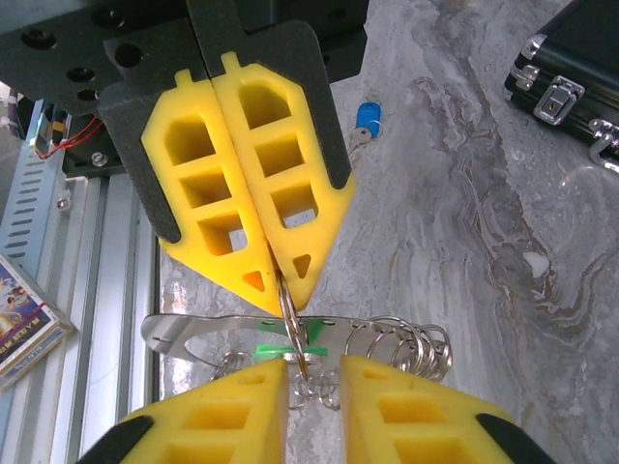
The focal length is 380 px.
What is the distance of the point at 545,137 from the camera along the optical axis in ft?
1.17

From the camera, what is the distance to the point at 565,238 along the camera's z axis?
30.3cm

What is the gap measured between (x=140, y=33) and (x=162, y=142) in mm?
26

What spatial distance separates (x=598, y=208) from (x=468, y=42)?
236 mm

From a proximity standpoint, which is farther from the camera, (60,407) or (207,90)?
(60,407)

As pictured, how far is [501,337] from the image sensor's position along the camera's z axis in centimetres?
26.6

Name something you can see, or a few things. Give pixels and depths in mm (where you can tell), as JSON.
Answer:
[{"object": "blue key", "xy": [367, 119], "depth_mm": 365}, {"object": "keyring", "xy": [406, 338]}, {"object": "green key", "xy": [276, 350]}]

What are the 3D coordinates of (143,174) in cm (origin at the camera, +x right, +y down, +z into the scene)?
(-4.1, -1.4, 9.2)

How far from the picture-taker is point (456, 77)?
1.312 ft

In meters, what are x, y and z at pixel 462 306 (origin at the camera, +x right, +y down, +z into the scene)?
(0.112, 0.055, 0.277)

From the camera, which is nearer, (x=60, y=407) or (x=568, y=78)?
(x=60, y=407)

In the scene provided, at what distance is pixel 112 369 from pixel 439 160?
314 mm

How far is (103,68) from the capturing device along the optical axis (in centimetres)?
9.8

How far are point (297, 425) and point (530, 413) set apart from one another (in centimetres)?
15.1

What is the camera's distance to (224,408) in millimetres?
72

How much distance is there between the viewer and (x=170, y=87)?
8.9 centimetres

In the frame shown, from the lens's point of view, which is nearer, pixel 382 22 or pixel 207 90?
pixel 207 90

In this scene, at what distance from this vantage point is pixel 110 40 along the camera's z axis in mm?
90
